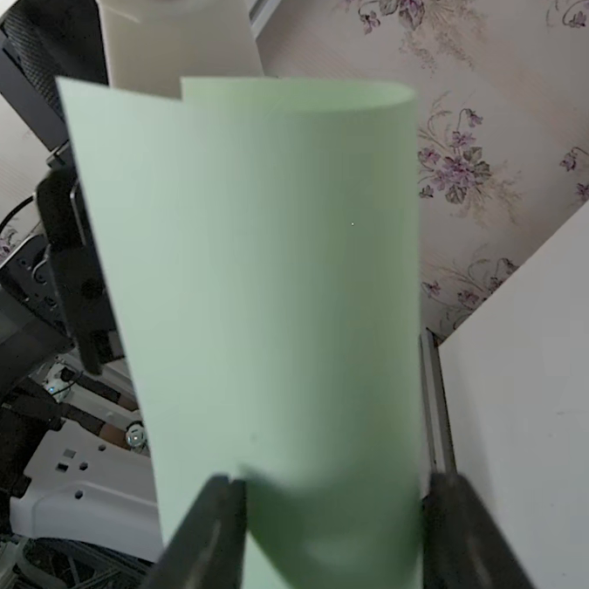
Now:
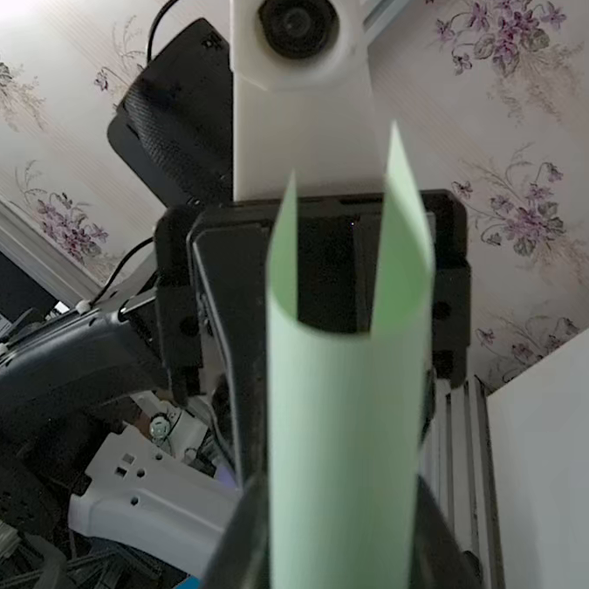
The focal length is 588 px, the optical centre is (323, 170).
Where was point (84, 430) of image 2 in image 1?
[18, 431]
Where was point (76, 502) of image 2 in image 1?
[16, 504]
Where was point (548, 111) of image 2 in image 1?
[459, 57]
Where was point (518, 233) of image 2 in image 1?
[448, 182]
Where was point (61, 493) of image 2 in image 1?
out of view
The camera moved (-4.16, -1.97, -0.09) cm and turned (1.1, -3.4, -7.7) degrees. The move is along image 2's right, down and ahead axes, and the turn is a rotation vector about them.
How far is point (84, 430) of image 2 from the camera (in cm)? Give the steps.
Match in image 1: (18, 431)
Lens distortion: small, but non-square pixels can throw off triangulation
Depth by eye ≈ 40.7 cm
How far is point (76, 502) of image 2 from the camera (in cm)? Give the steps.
Match in image 1: (16, 504)
Lens distortion: small, but non-square pixels can throw off triangulation
Depth by eye ≈ 39.6 cm
